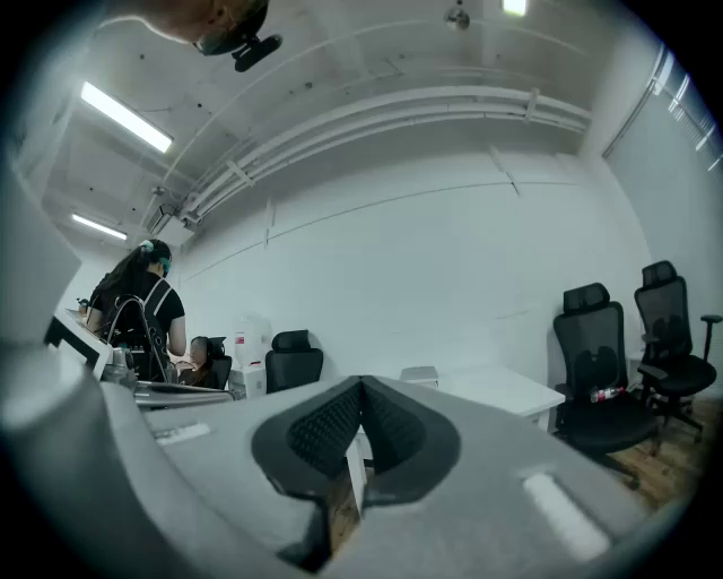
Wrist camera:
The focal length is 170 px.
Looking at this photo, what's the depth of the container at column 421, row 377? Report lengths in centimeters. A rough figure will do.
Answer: Approx. 78 centimeters.
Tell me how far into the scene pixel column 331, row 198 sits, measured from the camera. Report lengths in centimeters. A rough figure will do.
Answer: Approx. 156 centimeters.
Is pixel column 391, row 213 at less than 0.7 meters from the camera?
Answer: No.
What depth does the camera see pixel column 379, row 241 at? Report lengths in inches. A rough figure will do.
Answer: Approx. 51 inches.
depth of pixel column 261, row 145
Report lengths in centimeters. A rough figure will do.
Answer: Approx. 117 centimeters.
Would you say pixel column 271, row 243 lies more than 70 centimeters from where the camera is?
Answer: Yes.
